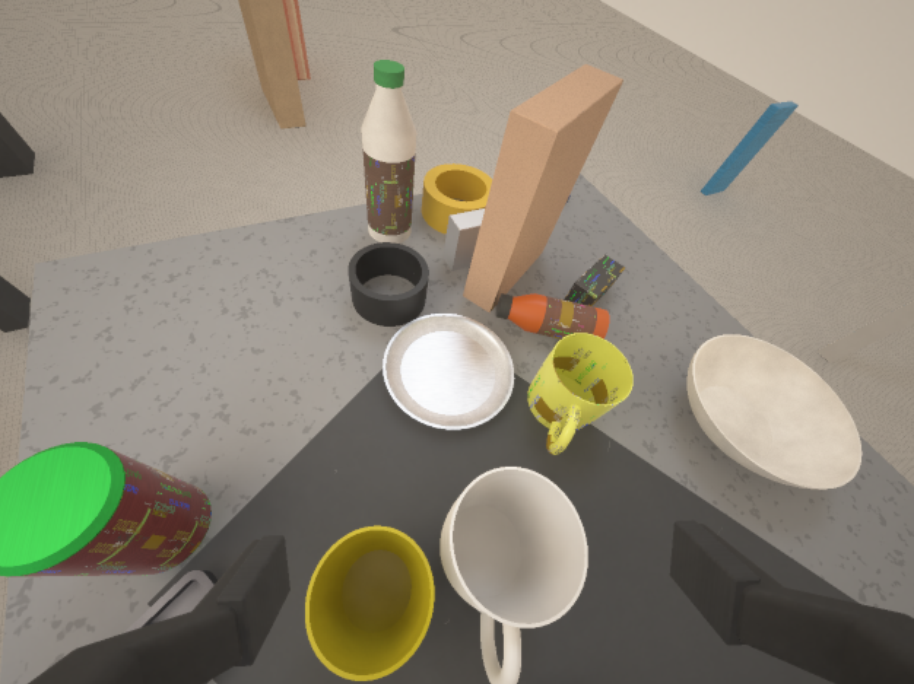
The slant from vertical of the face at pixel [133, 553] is 0 deg.
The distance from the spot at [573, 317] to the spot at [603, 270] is 10.7 cm.
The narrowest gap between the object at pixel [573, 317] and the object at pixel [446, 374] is 1.8 cm.
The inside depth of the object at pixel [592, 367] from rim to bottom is 7.7 cm.
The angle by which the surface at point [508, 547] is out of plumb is 90 deg.
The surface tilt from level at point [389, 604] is 0 deg.
